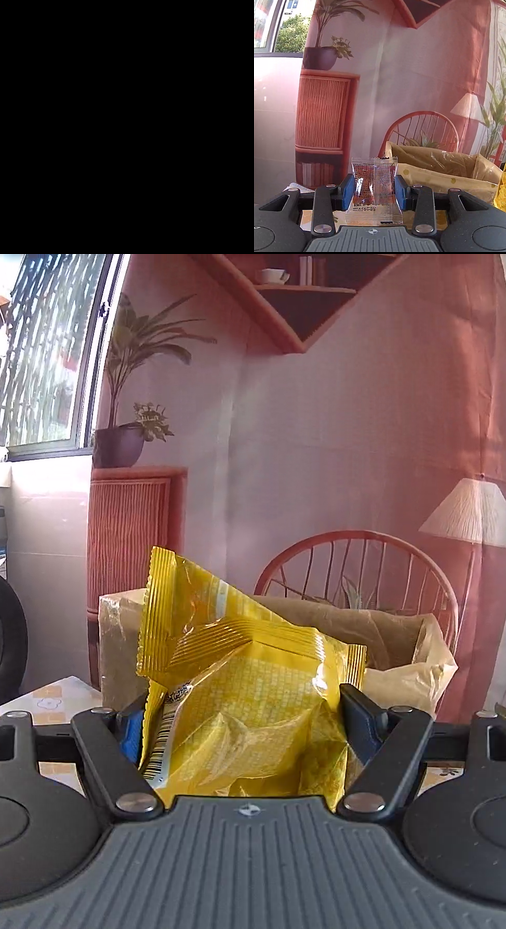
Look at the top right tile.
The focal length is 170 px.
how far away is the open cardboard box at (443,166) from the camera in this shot About 46.7 centimeters.
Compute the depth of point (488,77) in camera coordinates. About 75.3 centimeters.
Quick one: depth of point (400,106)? About 65.8 centimeters.
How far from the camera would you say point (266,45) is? About 81.6 centimeters.
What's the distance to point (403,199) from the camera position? About 10.2 centimeters.
